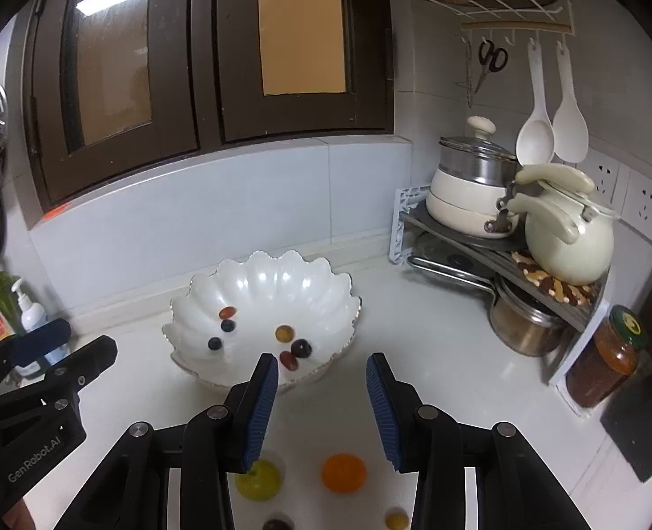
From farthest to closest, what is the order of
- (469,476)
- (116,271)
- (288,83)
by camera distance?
1. (288,83)
2. (116,271)
3. (469,476)

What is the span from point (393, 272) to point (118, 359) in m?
0.553

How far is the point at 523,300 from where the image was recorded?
0.314 meters

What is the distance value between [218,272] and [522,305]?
0.487 metres

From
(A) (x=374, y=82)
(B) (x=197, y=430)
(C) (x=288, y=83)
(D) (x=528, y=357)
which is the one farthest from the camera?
(A) (x=374, y=82)

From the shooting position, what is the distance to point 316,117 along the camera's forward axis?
0.478 metres

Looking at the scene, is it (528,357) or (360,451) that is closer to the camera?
(360,451)

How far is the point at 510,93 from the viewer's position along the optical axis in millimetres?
307

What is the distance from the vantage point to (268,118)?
0.444 meters

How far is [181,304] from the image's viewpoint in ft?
1.262

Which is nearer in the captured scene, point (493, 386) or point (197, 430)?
point (197, 430)

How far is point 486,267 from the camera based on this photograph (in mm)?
453

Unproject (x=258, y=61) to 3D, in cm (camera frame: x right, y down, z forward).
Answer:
(-11.7, -36.7, 37.9)

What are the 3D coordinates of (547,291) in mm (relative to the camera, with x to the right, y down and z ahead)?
(294, 28, 276)

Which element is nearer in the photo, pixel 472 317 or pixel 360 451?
pixel 360 451

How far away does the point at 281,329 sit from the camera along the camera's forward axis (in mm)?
380

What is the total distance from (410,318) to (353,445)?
234 mm

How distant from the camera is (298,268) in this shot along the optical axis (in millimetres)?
474

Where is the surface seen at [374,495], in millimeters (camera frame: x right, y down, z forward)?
(52, 235, 204)

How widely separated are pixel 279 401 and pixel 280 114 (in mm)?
472

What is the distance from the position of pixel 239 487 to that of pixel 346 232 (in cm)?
47.7

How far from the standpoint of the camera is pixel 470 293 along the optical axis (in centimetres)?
48.3

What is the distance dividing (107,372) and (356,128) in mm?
656
